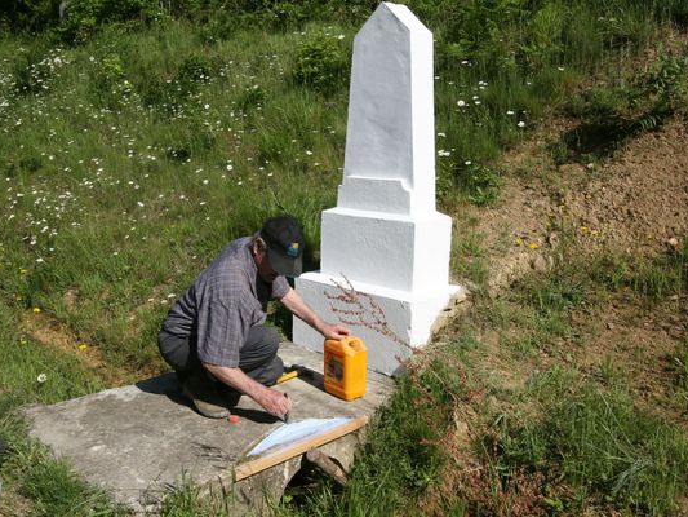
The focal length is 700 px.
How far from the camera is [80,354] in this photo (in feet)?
18.2

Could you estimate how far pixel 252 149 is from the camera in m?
7.26

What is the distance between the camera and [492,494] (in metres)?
3.26

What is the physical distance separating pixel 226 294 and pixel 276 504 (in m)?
1.05

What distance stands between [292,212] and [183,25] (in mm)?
6727

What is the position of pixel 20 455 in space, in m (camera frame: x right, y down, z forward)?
(-1.54, 0.94, 3.32)

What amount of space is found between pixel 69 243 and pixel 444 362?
418cm

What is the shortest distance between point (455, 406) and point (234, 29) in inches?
323

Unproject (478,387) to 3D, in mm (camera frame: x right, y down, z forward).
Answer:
(731, 699, 3815)

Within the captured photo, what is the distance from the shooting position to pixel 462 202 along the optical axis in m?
5.52

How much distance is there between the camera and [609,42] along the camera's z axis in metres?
6.58

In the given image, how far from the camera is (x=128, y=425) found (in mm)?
3684

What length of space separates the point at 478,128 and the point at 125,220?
348 cm

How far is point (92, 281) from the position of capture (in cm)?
616

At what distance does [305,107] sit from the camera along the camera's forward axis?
733 centimetres

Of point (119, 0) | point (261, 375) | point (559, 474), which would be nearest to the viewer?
point (559, 474)

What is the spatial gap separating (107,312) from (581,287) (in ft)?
12.4

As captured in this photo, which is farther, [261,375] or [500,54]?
[500,54]

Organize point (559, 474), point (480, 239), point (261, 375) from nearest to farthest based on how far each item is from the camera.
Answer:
point (559, 474), point (261, 375), point (480, 239)

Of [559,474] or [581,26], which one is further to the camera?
[581,26]

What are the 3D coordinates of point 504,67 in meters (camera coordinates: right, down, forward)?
(1.53, -1.82, 6.71)

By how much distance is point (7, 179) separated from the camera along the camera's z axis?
26.7ft

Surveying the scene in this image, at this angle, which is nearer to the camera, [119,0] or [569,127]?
[569,127]
